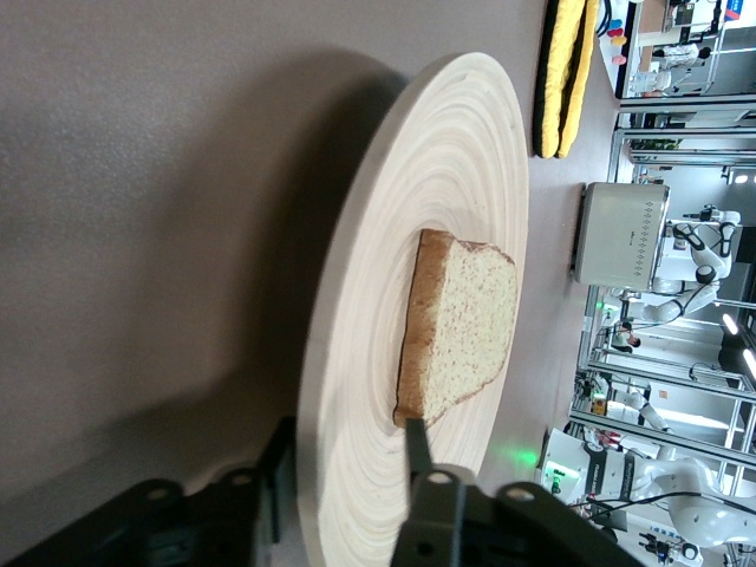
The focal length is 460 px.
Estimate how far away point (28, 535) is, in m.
0.12
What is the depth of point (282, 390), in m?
0.20
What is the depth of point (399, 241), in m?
0.24
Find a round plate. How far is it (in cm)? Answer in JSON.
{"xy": [444, 164], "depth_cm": 25.5}
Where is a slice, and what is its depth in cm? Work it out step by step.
Position in the image: (463, 295)
Endpoints: (448, 409), (471, 242)
Size in pixels = √((471 − 448)² + (409 − 242)²) = 169 px
Actual size ≈ 10.9 cm
Distance from the camera = focal length × actual size / size in pixels = 460 × 10.9 / 169 = 29.7 cm
